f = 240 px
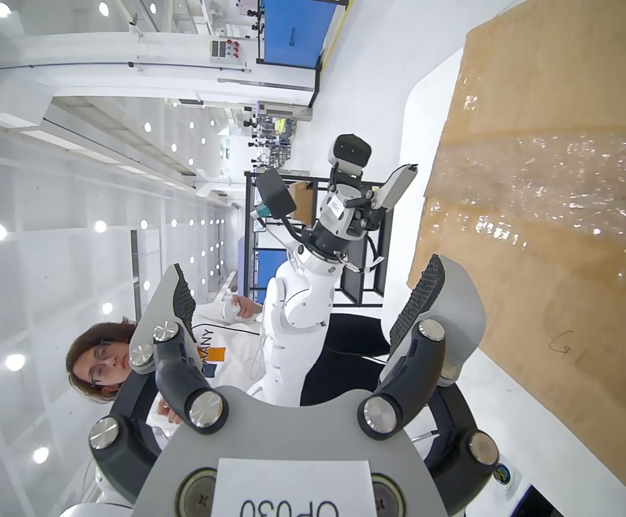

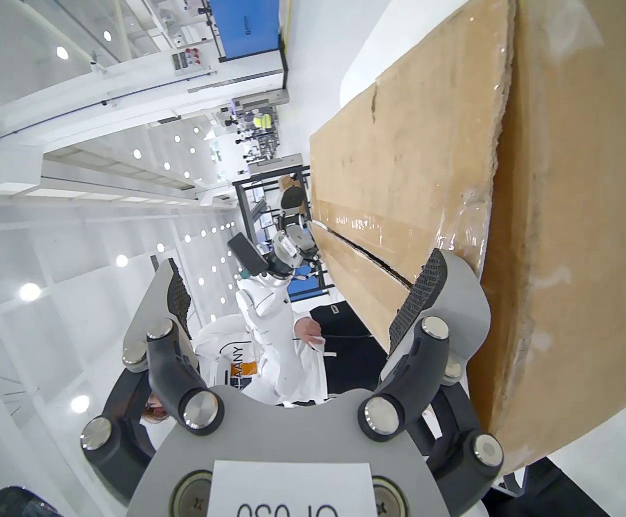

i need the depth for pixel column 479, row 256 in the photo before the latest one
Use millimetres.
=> 173
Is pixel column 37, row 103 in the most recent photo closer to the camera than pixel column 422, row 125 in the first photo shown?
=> no
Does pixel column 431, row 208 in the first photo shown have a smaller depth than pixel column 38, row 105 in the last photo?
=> yes
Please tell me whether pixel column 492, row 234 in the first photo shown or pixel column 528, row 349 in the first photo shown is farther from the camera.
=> pixel column 492, row 234 in the first photo shown
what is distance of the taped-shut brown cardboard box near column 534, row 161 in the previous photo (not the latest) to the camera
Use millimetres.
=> 130
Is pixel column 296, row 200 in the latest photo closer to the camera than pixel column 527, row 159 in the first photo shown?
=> no
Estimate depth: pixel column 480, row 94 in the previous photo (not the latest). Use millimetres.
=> 163
